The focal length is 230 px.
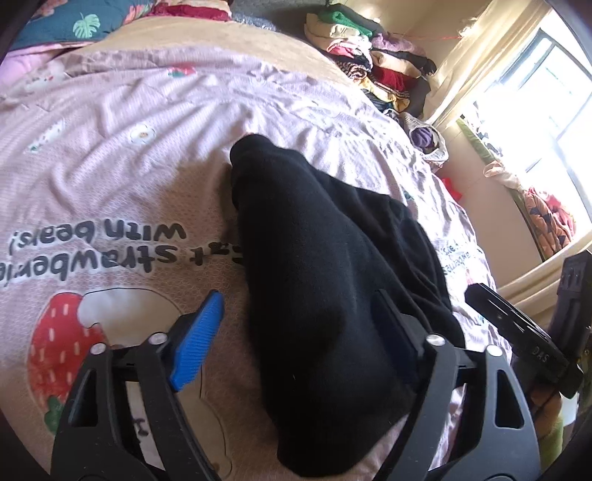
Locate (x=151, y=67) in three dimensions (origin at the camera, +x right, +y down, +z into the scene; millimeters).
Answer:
(-254, -297, 255)

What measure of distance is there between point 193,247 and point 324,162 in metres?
0.220

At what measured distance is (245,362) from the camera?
0.134 meters

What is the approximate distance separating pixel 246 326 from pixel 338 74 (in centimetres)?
101.5

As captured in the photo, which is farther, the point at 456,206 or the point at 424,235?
the point at 456,206

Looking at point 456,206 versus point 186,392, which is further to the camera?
point 456,206

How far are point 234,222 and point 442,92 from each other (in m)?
1.859

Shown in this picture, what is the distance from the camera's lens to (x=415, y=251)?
0.676 ft

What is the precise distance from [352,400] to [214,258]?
0.134m

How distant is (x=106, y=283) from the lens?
11.7 cm

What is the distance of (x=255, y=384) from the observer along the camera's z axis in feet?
0.418

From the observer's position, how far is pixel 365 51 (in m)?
1.079

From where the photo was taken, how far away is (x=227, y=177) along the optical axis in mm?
213

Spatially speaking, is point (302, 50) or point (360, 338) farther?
point (302, 50)

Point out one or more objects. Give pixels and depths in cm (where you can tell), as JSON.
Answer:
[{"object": "pink strawberry-print bedspread", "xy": [111, 155], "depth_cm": 16.4}, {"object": "bright window", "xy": [537, 107]}, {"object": "folded small garment", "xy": [318, 266], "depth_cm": 12.7}]

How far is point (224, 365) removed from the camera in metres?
0.128

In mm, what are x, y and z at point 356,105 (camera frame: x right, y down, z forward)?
(165, -351, 527)

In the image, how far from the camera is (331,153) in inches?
13.27
